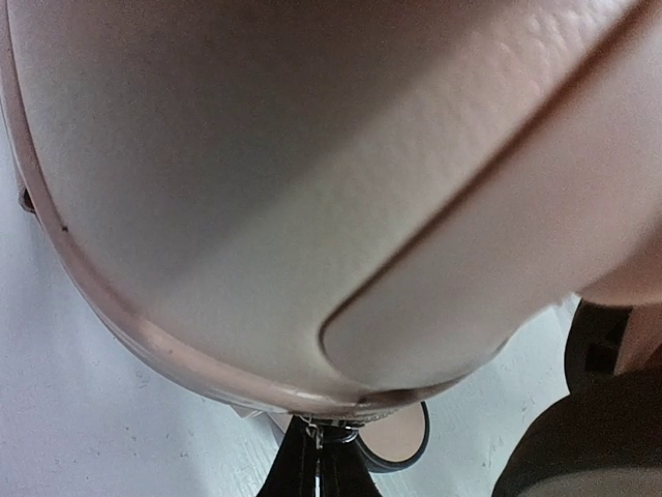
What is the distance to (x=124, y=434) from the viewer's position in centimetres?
13.8

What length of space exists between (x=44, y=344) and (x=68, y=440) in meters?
0.051

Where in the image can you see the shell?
(310, 155)

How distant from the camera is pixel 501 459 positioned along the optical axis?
211 mm

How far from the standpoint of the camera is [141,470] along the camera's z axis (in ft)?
0.432

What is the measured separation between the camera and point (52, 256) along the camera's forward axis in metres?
0.162

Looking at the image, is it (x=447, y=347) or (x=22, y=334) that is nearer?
(x=447, y=347)

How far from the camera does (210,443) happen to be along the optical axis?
15.3cm

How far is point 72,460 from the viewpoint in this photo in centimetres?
11.9

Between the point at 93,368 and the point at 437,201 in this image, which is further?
the point at 93,368

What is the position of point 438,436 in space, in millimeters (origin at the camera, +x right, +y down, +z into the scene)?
(77, 129, 204)

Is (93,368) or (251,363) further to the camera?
(93,368)

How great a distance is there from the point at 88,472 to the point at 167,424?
0.051 m

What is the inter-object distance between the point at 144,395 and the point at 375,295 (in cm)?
15.9

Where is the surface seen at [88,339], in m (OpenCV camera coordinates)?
(-0.122, 0.050, 0.152)

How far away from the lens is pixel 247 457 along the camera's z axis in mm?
157

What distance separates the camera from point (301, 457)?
2.67 inches

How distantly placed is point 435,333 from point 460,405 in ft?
0.715
